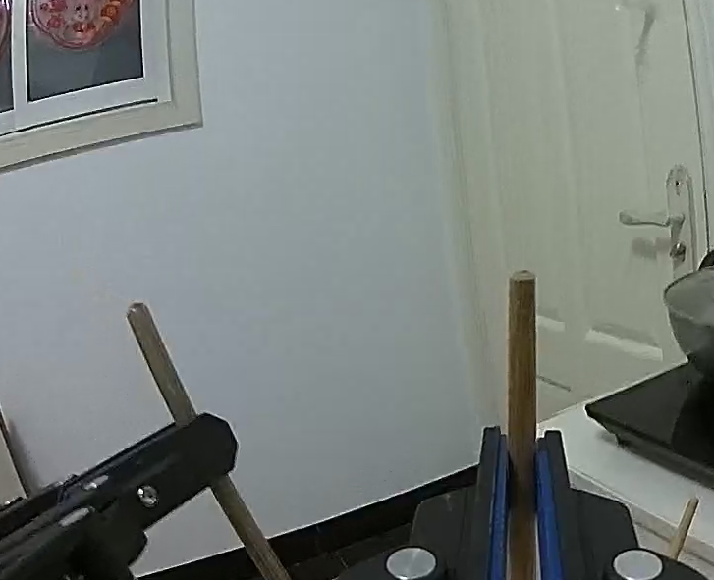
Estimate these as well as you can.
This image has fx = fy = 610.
what is distance of the lighter wooden chopstick at [521, 403] to the camera
In camera coordinates, the lighter wooden chopstick at [521, 403] has a depth of 10.6 cm.
For this image, is the camera closer to pixel [545, 178] or not, when compared with pixel [208, 285]? Answer yes or no.
Yes
How much distance separates the camera from pixel [384, 290]?
Seen from the camera, pixel [384, 290] lies at a depth of 170.0 cm.
Tell me the distance from the viewpoint to pixel [628, 206].
The camera is separated from pixel [628, 206] by 104.3 cm.
From the viewpoint of this shot, is pixel [649, 324] under 50 cm away? Answer yes or no.
No
Order pixel [696, 546] and pixel [172, 29] by distance to the camera: which is closest?
Looking at pixel [696, 546] and pixel [172, 29], what sits nearer the lens is pixel [696, 546].
